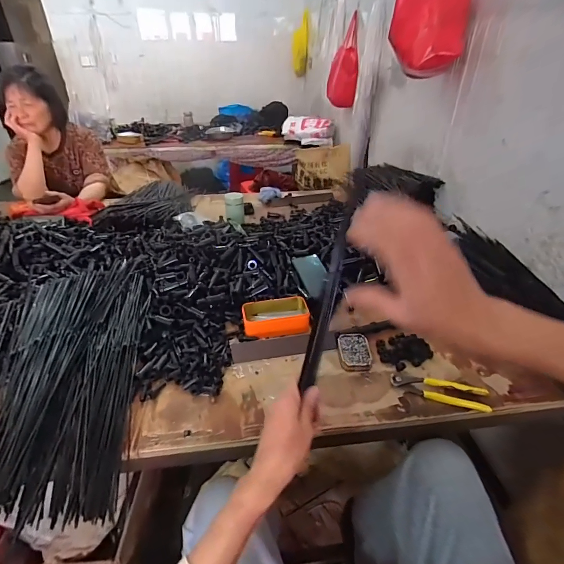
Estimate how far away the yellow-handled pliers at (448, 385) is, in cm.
64.4
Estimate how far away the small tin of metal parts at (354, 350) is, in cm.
71.9
